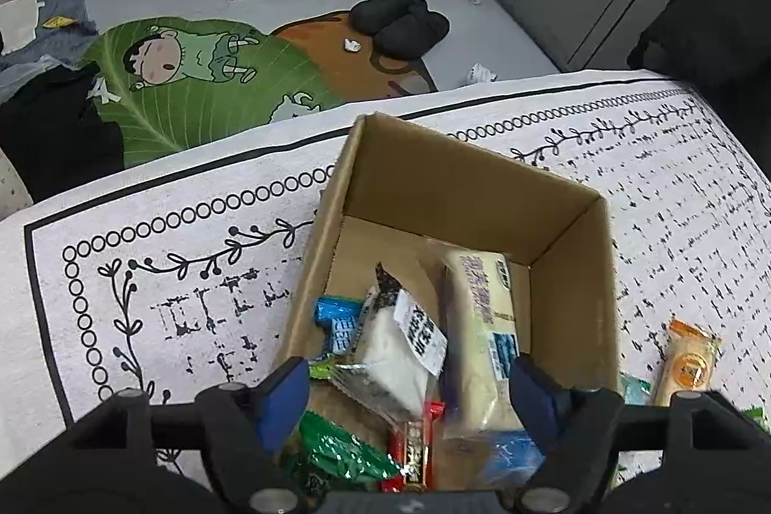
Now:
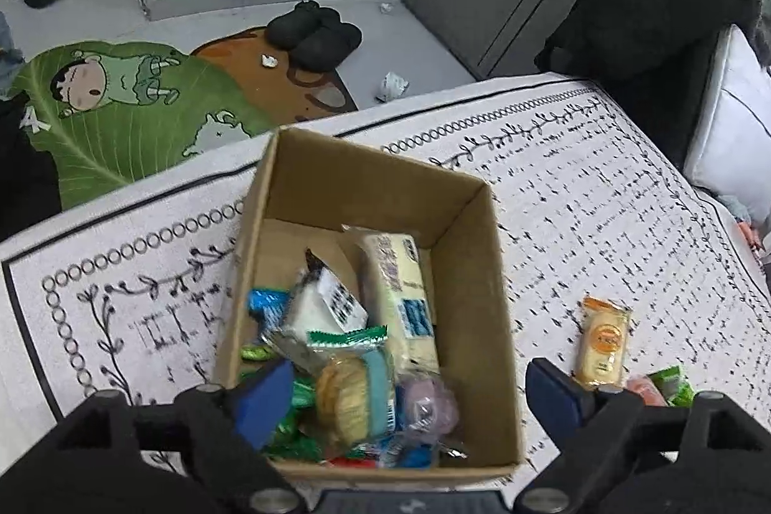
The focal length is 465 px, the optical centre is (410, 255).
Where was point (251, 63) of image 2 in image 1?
[333, 47]
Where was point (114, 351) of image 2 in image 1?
[130, 332]
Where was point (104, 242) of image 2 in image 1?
[134, 214]
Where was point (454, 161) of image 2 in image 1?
[538, 154]
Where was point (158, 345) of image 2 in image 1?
[180, 330]
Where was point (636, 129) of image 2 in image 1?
[732, 137]
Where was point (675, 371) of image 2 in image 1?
[758, 412]
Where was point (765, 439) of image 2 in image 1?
on the gripper
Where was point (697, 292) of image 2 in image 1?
out of view
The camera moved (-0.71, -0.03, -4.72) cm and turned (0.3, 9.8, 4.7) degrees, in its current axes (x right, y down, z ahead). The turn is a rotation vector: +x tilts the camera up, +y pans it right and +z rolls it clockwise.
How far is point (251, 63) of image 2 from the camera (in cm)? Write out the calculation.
Same point in image 1: (333, 47)
Lens distortion: too large to triangulate
Depth ≈ 105.6 cm
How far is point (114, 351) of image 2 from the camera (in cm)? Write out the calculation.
Same point in image 1: (130, 332)
Lens distortion: too large to triangulate
Depth ≈ 25.1 cm
